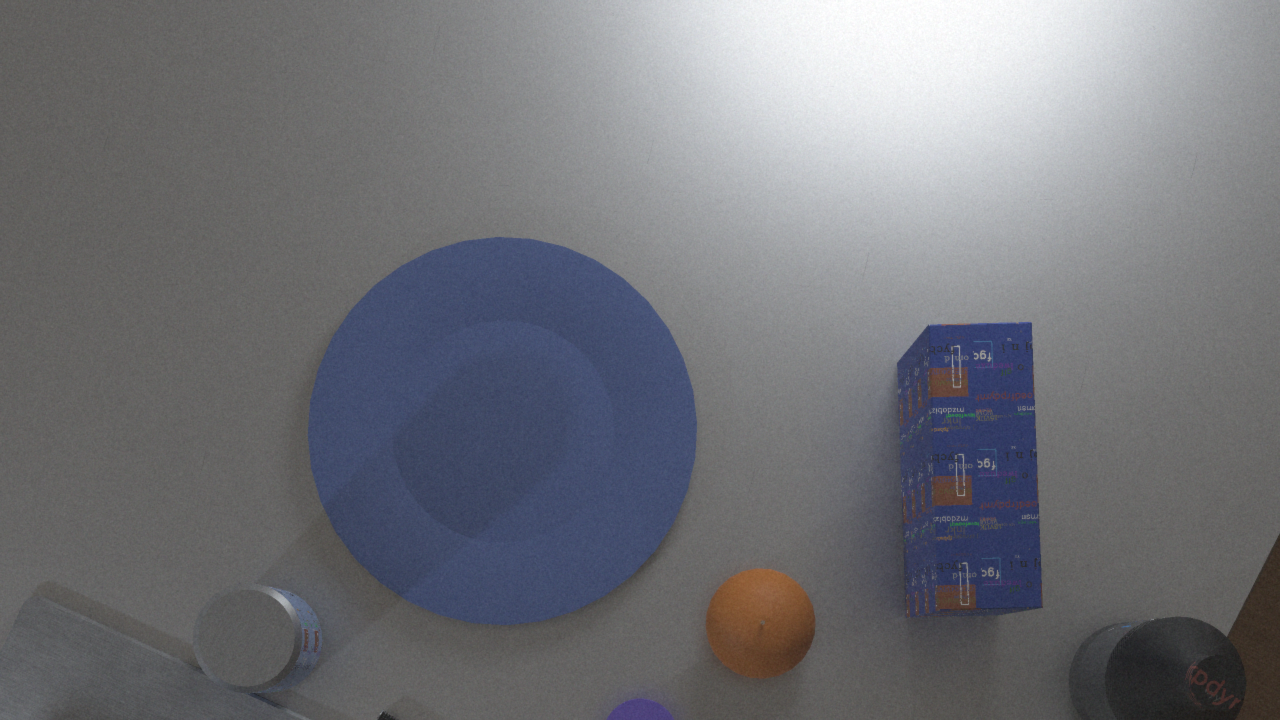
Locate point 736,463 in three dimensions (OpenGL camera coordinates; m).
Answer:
(0.062, -0.067, -1.926)

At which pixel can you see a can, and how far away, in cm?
(256, 639), 179.2 cm

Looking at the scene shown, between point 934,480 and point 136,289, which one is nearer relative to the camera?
point 934,480

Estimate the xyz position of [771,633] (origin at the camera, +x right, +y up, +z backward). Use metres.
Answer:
(0.082, -0.170, -1.851)

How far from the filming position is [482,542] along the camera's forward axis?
1916mm

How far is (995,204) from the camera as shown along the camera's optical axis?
194.3 centimetres

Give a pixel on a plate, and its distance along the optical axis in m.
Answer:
(502, 431), 1.924 m

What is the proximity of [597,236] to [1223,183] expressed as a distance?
1.343ft

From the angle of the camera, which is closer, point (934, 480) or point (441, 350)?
point (934, 480)

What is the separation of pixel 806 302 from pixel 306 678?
1.321 feet

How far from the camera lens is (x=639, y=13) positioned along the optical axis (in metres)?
1.957

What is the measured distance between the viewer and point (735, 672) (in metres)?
1.880

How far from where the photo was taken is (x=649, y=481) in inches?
75.30

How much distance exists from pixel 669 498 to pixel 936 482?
0.250 meters

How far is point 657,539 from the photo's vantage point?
1905 millimetres

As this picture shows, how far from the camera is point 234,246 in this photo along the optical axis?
1940 millimetres

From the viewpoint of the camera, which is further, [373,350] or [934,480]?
[373,350]

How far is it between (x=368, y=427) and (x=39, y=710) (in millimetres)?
275

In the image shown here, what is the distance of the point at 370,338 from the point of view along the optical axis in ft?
6.305
